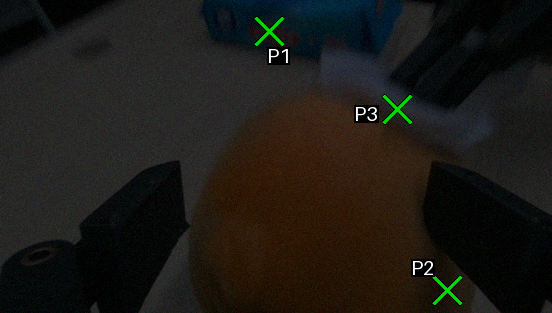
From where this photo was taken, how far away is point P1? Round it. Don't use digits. thirty-two centimetres
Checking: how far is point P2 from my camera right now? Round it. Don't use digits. nine centimetres
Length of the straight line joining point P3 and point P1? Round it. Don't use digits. twenty-three centimetres
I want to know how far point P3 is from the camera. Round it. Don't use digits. thirteen centimetres
